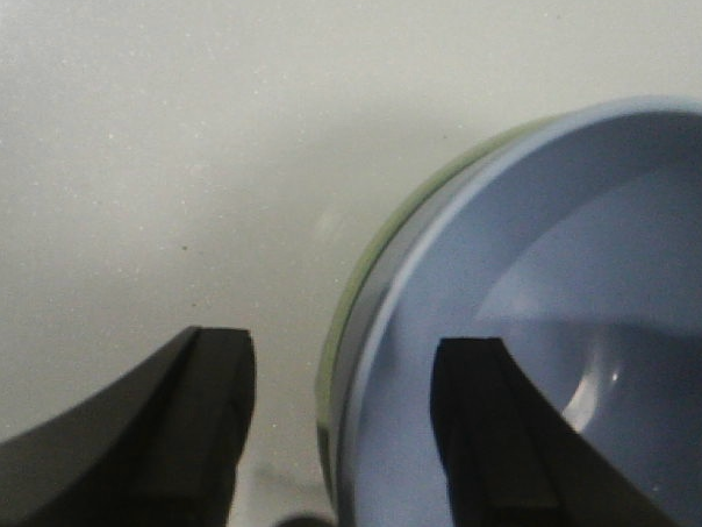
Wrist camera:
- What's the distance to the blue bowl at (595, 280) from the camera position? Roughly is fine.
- 16 cm.
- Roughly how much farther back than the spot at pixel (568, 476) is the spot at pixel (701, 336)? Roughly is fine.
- 8 cm.
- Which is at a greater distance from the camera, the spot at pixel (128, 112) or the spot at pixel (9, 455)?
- The spot at pixel (128, 112).
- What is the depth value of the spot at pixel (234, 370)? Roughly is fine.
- 10 cm.
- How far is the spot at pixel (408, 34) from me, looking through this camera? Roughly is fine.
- 17 cm.
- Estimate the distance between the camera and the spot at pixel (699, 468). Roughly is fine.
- 16 cm.
